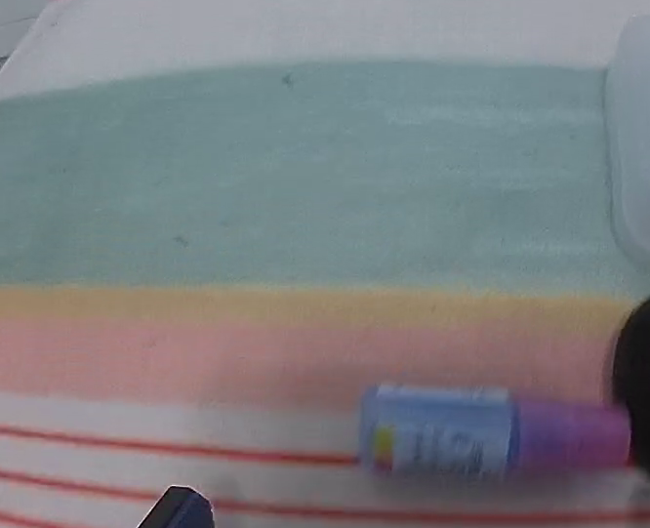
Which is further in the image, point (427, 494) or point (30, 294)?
point (30, 294)

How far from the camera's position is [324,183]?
0.548ft

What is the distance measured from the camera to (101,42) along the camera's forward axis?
22.3cm

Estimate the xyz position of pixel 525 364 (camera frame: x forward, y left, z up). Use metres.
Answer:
(0.133, -0.046, -0.023)

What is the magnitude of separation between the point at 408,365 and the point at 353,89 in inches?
3.62

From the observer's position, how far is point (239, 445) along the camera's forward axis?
0.135 metres

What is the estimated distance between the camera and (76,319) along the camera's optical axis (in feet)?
0.523

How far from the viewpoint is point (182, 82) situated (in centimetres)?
19.9

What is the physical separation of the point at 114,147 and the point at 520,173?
0.128 metres

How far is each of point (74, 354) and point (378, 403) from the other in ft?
0.290

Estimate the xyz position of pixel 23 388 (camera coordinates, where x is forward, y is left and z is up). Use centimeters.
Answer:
(15.2, 8.6, -3.2)

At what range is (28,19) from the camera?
942 millimetres

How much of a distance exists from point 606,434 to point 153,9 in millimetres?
225

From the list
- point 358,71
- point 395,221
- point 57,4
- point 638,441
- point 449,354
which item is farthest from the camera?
point 57,4

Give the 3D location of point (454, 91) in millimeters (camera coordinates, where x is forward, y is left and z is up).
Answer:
(178, -38, 54)

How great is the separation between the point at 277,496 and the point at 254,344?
0.038 m

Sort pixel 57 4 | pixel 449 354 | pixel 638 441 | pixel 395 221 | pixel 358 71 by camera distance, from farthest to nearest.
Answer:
pixel 57 4
pixel 358 71
pixel 395 221
pixel 449 354
pixel 638 441

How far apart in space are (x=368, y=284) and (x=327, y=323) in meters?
0.014

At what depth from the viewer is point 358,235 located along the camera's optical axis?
0.515 ft

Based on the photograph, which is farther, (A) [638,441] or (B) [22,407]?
(B) [22,407]

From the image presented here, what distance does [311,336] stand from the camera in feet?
0.476

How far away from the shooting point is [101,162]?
0.615ft
